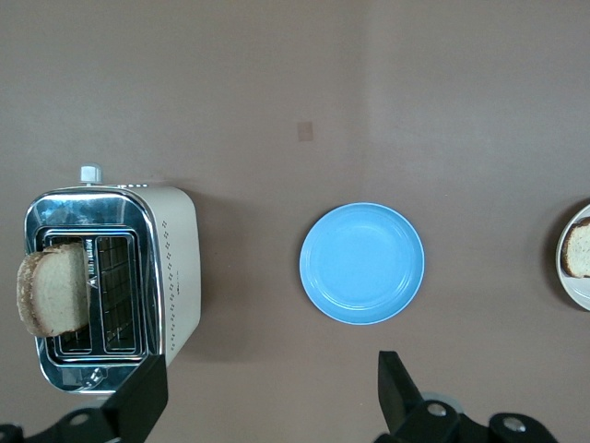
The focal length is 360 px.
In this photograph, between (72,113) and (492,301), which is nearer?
(72,113)

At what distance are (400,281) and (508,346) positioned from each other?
225 millimetres

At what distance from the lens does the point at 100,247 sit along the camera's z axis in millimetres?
408

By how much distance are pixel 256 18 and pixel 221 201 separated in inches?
11.18

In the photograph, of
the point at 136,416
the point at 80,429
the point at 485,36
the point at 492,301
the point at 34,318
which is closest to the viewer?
the point at 80,429

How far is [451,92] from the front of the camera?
0.553 meters

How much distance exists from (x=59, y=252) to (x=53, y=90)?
1.022 feet

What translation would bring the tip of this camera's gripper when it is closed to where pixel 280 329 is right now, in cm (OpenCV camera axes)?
(-1.9, 11.4, 43.7)

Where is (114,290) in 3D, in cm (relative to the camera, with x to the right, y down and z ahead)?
(-22.0, 7.8, 42.7)

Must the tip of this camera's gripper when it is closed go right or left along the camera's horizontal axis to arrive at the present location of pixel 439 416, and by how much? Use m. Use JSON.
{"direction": "right", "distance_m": 0.051}

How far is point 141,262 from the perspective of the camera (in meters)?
0.405

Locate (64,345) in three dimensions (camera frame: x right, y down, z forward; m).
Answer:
(-0.278, 0.143, 0.421)

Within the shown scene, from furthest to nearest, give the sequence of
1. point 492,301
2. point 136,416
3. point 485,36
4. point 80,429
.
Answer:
point 492,301 > point 485,36 > point 136,416 > point 80,429

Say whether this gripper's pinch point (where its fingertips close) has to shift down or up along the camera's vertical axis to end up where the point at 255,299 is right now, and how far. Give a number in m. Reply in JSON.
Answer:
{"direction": "down", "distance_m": 0.061}

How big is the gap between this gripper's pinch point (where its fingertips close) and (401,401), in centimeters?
6.6

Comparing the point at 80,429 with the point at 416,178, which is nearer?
the point at 80,429

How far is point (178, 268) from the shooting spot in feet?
1.540

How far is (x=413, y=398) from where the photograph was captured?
0.376 feet

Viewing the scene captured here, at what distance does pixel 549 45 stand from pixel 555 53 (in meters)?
0.014

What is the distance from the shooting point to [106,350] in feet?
1.374

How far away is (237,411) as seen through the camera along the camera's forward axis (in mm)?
621

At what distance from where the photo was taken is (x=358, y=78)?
0.550 metres

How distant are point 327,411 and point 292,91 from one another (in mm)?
539

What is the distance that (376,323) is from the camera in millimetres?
599

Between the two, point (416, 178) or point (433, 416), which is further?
point (416, 178)

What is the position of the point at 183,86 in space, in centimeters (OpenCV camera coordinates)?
(-17.7, -21.6, 55.2)

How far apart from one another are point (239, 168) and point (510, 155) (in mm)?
432
